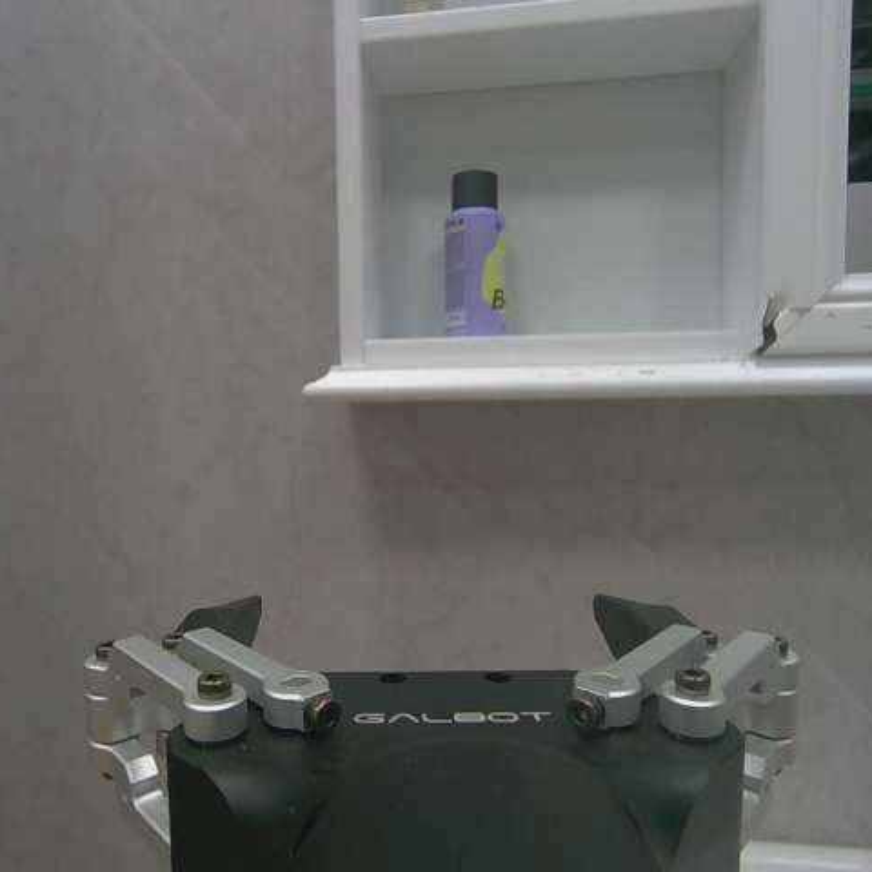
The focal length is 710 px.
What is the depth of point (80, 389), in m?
0.616
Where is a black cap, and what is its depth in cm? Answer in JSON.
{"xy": [475, 186], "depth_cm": 50.4}
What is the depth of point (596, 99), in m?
0.545
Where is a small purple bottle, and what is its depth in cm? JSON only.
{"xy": [475, 244], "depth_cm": 49.9}
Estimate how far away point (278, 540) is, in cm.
61.5
